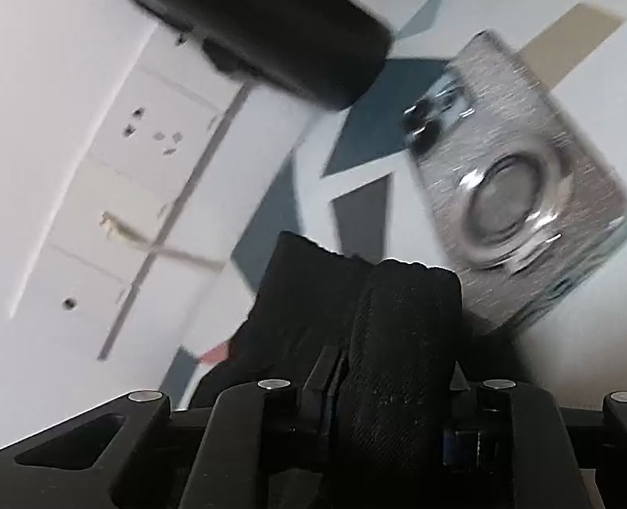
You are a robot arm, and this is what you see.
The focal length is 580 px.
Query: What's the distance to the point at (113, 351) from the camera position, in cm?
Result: 53.3 cm, roughly.
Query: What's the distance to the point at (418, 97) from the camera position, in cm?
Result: 35.5 cm, roughly.
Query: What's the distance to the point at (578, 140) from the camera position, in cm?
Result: 20.7 cm, roughly.
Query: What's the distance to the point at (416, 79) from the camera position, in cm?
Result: 36.6 cm, roughly.
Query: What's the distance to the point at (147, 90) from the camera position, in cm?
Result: 46.4 cm, roughly.
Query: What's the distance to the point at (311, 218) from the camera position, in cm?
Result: 40.9 cm, roughly.
